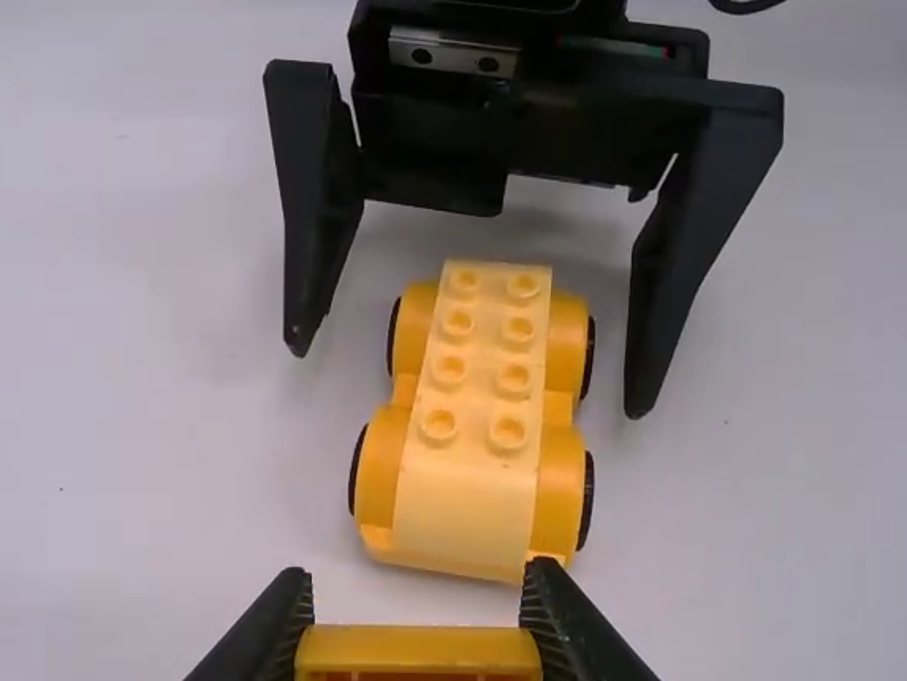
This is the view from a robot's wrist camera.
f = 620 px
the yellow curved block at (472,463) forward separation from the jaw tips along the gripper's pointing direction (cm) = 4.9
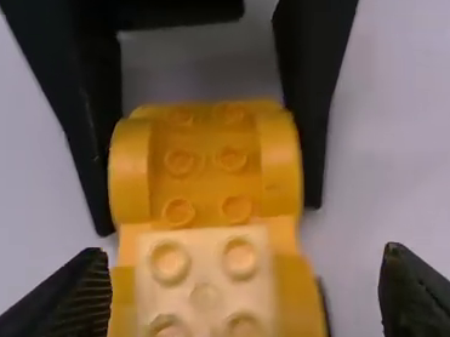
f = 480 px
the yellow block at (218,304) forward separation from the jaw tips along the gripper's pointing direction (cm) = 0.8
